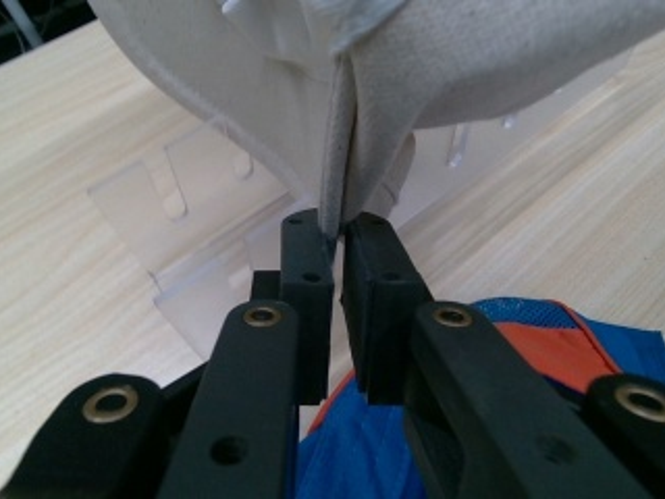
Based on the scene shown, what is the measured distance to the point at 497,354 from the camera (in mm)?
68

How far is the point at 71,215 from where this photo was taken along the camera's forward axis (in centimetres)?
25.6

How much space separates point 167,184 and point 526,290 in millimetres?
168

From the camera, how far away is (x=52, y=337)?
21.0cm

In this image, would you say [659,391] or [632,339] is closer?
[659,391]

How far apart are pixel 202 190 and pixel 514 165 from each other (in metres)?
0.17

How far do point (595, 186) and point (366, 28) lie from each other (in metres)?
0.21

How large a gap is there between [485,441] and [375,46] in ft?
0.21

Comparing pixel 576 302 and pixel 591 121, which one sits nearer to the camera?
pixel 576 302

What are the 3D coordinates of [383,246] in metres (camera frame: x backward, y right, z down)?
(-0.098, 0.011, -0.001)

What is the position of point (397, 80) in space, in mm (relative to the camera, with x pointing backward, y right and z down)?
(-84, 12, -31)

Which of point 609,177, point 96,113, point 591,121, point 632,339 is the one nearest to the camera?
point 632,339

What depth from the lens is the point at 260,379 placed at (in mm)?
60

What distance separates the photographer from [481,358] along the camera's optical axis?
6.7 centimetres

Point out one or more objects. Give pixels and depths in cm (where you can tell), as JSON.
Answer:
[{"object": "cloth cap", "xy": [487, 71], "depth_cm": 8.4}, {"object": "clear plastic stand", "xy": [196, 244]}]

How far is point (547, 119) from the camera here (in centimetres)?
26.6

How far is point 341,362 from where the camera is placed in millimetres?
195

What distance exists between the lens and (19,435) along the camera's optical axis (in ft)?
0.60
